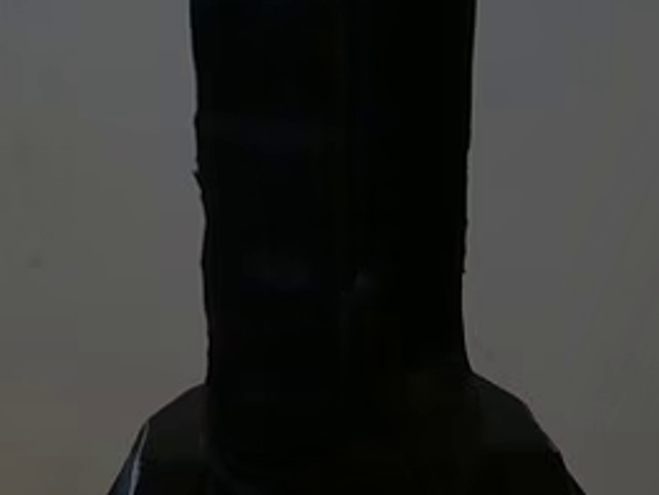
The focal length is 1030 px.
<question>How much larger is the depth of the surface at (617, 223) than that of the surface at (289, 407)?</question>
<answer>About 13 inches.</answer>
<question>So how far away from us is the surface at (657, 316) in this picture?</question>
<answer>About 16 inches.</answer>
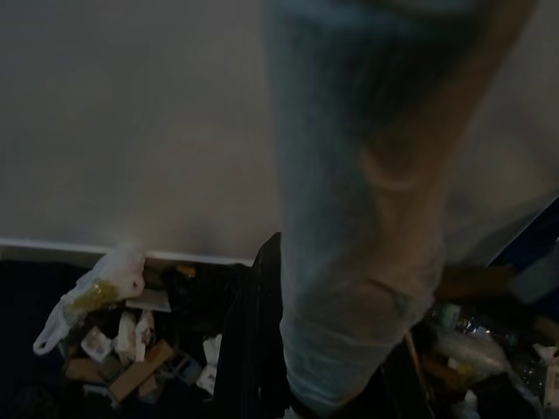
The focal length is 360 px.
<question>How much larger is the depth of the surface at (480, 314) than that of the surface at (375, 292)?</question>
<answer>About 27 inches.</answer>
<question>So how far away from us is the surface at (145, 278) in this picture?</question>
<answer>About 31 inches.</answer>
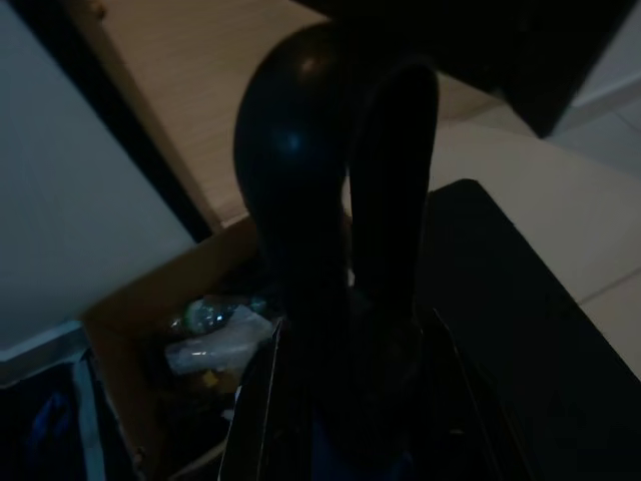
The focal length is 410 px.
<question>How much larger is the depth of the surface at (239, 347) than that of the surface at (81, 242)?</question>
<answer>About 3 inches.</answer>
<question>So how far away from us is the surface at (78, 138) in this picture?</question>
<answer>About 18 inches.</answer>
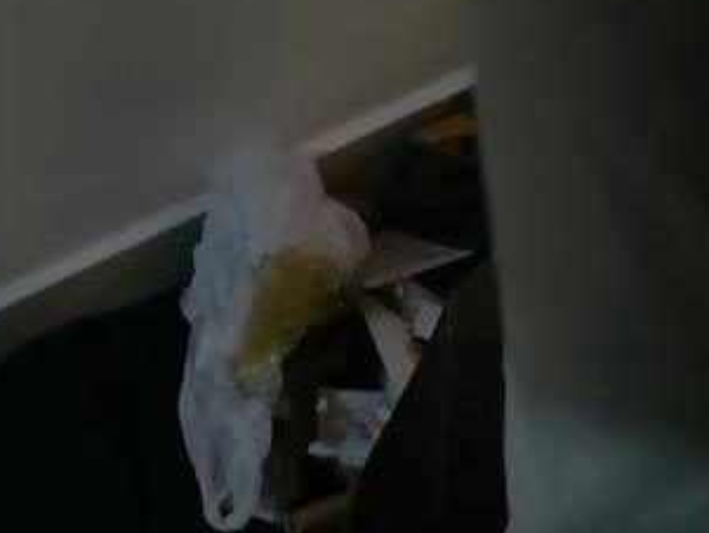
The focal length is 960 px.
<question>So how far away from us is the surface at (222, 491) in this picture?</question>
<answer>About 27 inches.</answer>
